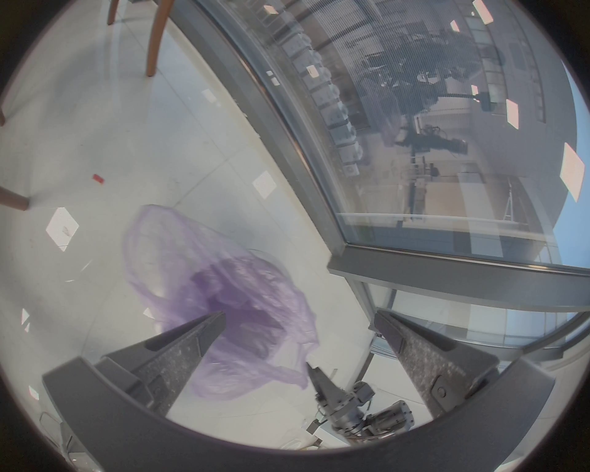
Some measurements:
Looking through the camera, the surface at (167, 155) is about 0.280m away.
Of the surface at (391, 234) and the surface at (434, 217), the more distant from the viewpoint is the surface at (391, 234).
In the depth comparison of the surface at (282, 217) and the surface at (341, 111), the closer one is the surface at (341, 111).
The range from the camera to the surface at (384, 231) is 0.606m.
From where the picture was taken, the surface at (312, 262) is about 0.706m away.
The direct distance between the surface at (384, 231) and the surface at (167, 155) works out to 0.762m.
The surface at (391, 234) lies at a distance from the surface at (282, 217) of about 0.453m.
